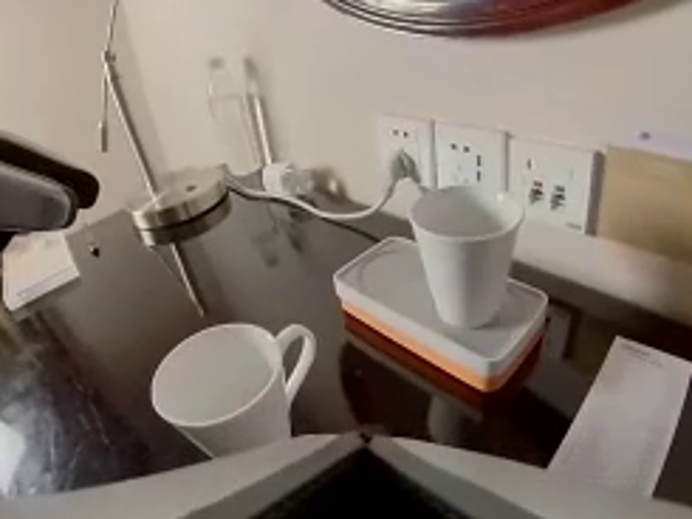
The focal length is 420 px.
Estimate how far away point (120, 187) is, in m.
1.22
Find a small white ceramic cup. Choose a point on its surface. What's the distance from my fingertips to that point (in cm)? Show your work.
Where the fingertips would meet: at (343, 417), depth ≈ 10.7 cm
Small white ceramic cup: at (467, 210), depth ≈ 34.0 cm
Forward = object depth - fingertip depth = 34.0 - 10.7 = 23.3 cm
Right of the fingertips ≈ 8.6 cm
Down from the fingertips ≈ -5.9 cm
Distance = √(forward² + right² + down²) = √(23.3² + 8.6² + (-5.9)²) = 25.5 cm
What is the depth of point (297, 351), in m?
0.39
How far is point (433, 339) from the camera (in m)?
0.33
